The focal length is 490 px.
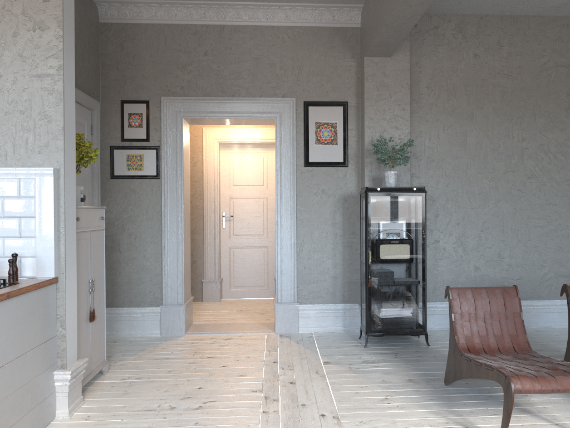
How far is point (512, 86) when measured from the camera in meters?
5.21

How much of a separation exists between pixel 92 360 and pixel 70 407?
1.86ft

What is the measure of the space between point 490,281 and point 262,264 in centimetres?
314

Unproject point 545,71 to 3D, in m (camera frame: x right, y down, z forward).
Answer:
(2.54, -1.51, 5.23)

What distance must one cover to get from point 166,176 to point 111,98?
961 millimetres

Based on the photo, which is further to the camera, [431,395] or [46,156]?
[431,395]

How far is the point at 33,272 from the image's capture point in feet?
9.70

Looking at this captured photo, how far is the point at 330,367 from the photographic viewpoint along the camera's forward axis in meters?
3.92

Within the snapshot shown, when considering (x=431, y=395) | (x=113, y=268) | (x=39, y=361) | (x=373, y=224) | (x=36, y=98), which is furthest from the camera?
(x=113, y=268)

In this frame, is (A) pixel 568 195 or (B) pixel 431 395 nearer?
(B) pixel 431 395

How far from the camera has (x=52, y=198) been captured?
9.72 ft

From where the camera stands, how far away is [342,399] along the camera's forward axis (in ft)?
10.7

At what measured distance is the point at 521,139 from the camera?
17.1 feet

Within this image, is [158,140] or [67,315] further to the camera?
[158,140]

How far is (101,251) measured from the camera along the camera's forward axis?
3772 mm

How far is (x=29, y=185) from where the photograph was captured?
295cm

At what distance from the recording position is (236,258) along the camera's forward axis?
700 cm

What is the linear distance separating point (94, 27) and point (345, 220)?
3.12 metres

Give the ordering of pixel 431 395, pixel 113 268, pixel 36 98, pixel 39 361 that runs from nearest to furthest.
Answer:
pixel 39 361
pixel 36 98
pixel 431 395
pixel 113 268

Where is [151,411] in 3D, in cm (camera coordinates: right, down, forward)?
(-97, 123, 309)

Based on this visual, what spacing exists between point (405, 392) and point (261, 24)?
3737 mm

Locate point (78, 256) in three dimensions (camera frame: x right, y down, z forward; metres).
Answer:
(-1.54, 0.28, 3.33)

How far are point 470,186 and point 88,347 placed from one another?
388 cm
